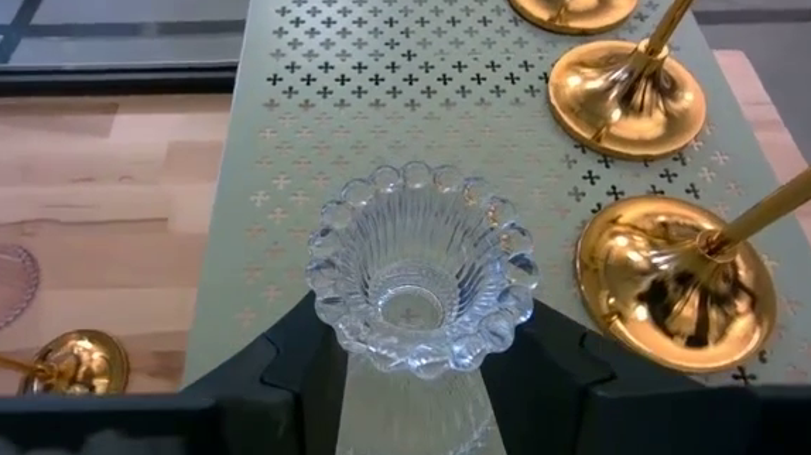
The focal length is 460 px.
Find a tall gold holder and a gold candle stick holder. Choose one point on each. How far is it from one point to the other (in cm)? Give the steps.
Tall gold holder: at (670, 270), depth ≈ 15.4 cm
Gold candle stick holder: at (577, 2), depth ≈ 23.0 cm
Offset across the image ≈ 12.7 cm
Depth offset = 23.0 - 15.4 = 7.6 cm
Straight-line distance = √(offset across the image² + depth offset²) = √(12.7² + 7.6²) = 14.8 cm
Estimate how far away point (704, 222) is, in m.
0.167
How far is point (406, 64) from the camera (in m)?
0.221
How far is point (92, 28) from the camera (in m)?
1.688
